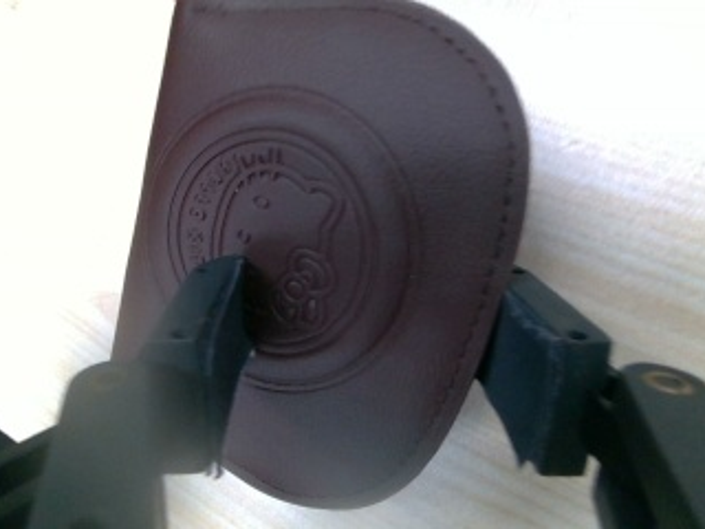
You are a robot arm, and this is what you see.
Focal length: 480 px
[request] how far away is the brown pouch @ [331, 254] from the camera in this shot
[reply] 97 millimeters.
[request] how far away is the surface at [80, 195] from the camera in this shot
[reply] 144 millimeters.
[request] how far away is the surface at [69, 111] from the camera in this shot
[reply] 141 millimeters.
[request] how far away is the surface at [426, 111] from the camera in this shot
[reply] 89 millimeters.
